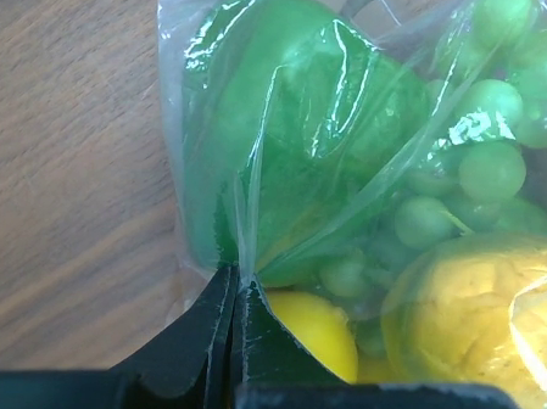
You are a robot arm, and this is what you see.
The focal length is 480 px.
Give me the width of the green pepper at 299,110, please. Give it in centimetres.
From the image, the width of the green pepper at 299,110 is estimated at 6.2 centimetres.
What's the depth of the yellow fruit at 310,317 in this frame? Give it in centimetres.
From where the picture was taken, the yellow fruit at 310,317 is about 14.7 centimetres away.
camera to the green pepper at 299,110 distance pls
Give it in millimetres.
The camera is separated from the green pepper at 299,110 by 130 millimetres.
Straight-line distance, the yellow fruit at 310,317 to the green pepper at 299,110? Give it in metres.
As the crow flies, the yellow fruit at 310,317 to the green pepper at 299,110 is 0.063 metres.
